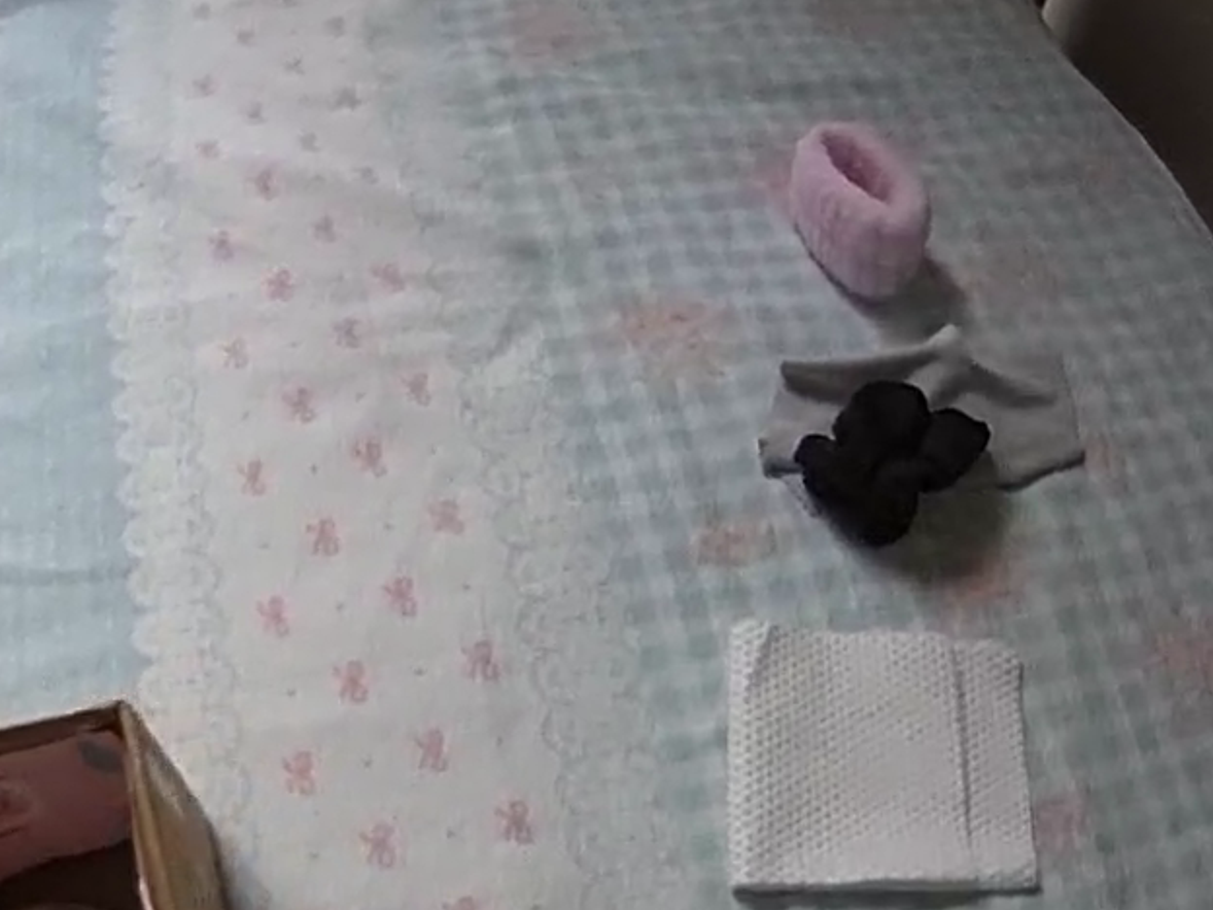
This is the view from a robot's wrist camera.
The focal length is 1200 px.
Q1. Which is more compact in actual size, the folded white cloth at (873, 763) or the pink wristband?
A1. The pink wristband.

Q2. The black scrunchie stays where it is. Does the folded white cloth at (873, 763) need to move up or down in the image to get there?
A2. Up.

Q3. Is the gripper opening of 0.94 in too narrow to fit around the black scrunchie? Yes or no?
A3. Yes.

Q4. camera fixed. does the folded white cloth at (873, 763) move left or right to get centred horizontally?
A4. Left.

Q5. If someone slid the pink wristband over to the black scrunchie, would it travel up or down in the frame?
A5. Down.

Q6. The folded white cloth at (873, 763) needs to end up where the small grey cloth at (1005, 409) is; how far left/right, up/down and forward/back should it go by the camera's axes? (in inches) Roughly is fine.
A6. Right: 3 in, up: 6 in, forward: 3 in.

